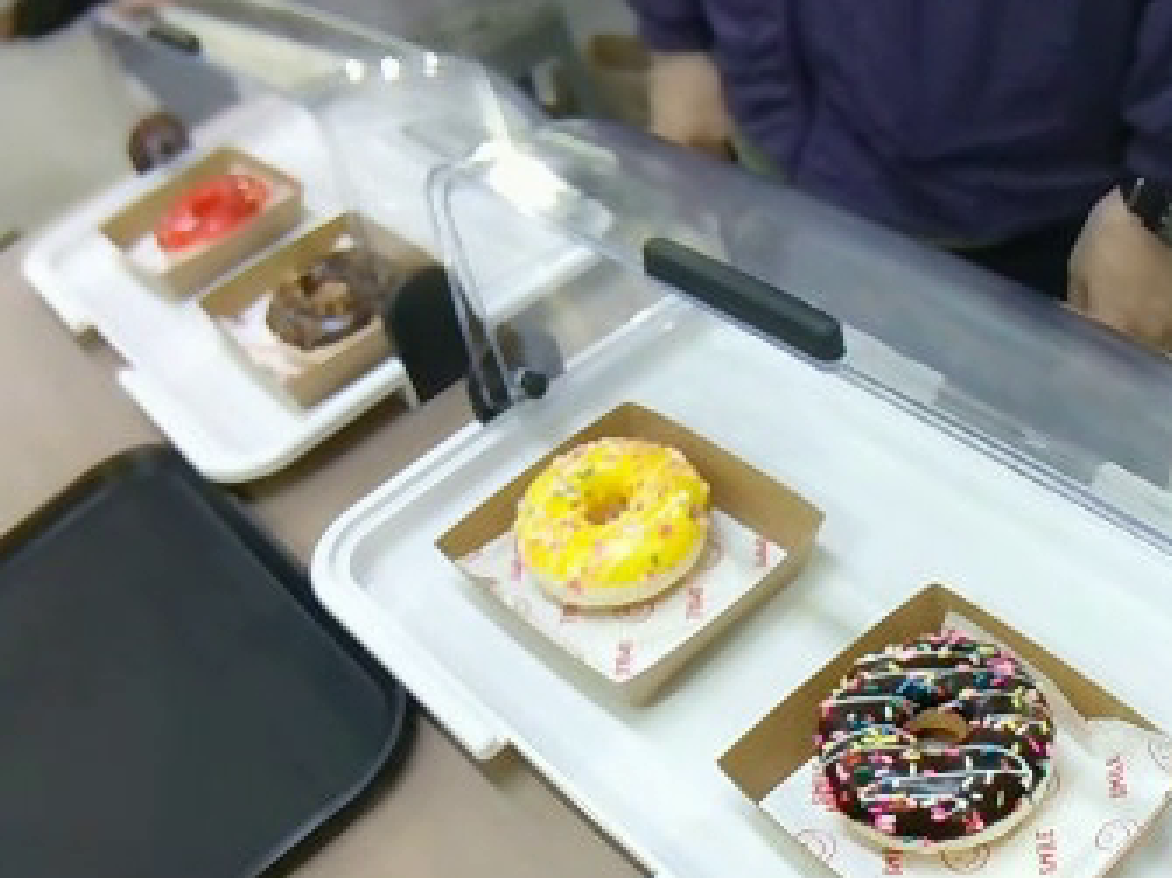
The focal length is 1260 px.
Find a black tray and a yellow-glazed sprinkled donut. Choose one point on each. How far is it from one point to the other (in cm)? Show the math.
Black tray: at (110, 732), depth ≈ 58.7 cm
Yellow-glazed sprinkled donut: at (613, 522), depth ≈ 58.3 cm
Gap in the image plane ≈ 28.5 cm
Depth gap = 58.7 - 58.3 = 0.4 cm
Total distance = sqrt(gap in the image plane^2 + depth gap^2) = sqrt(28.5^2 + 0.4^2) = 28.5 cm
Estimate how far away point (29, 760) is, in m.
0.580
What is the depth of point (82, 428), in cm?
75.5
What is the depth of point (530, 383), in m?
0.641
